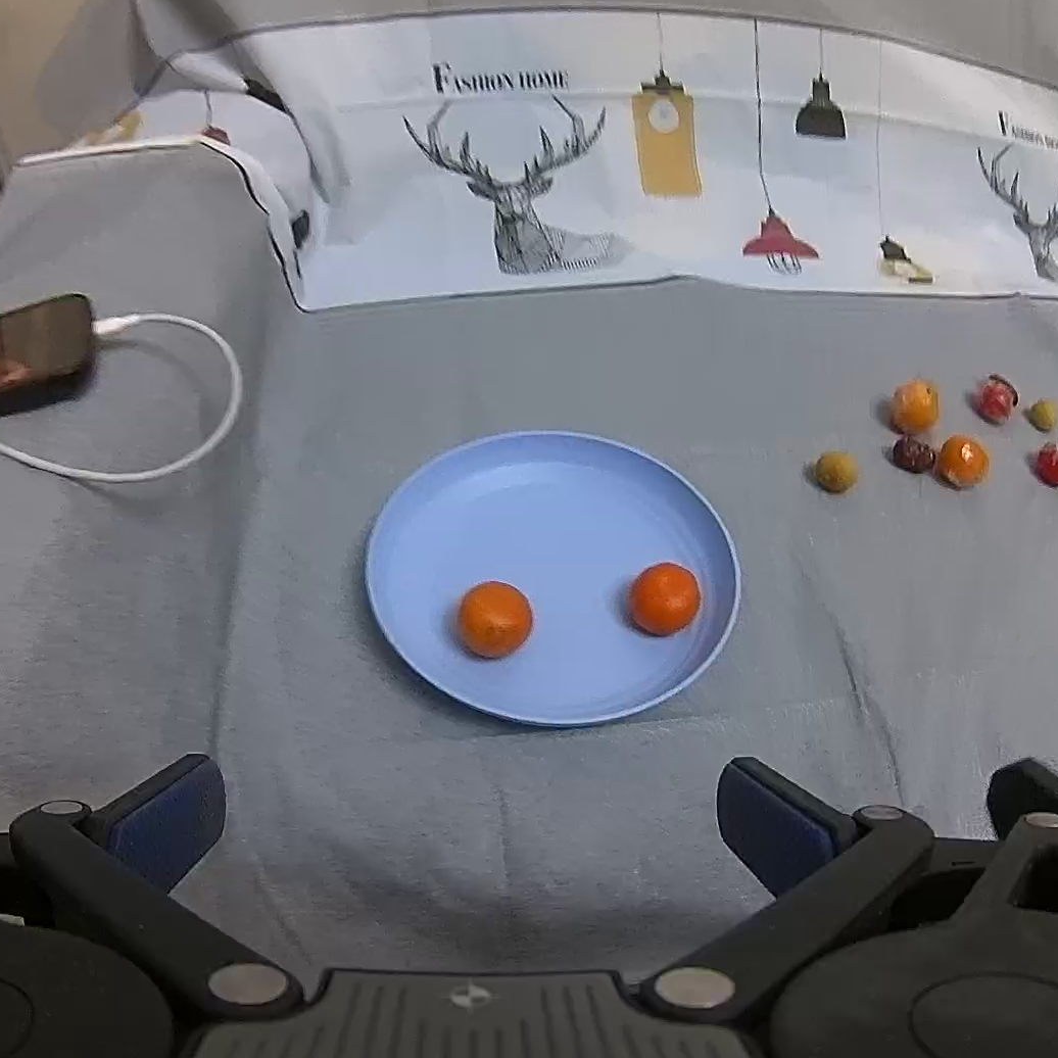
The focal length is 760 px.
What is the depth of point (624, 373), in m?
0.540
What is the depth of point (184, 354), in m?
0.373
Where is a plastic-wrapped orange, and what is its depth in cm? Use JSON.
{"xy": [960, 462], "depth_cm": 44.7}
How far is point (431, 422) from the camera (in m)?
0.513
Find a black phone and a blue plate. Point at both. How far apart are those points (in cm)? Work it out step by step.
Black phone: at (18, 361), depth ≈ 30.0 cm
Blue plate: at (563, 518), depth ≈ 44.2 cm
Gap in the image plane ≈ 27.4 cm
Depth gap = 44.2 − 30.0 = 14.2 cm
Distance = √(gap in the image plane² + depth gap²) = √(27.4² + 14.2²) = 30.9 cm
